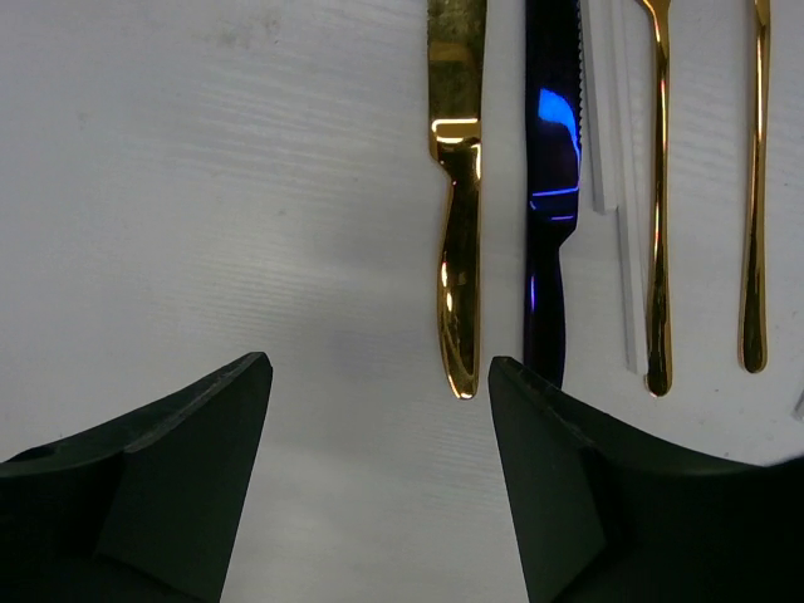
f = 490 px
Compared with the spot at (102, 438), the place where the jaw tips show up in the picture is higher.
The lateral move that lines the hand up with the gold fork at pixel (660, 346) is 11.7 cm to the right.
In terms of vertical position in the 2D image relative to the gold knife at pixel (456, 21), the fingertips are further down.
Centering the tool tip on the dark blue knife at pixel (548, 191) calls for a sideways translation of 6.1 cm to the right.
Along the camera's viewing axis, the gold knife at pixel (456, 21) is 15.9 cm out.
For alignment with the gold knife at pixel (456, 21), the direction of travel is right.
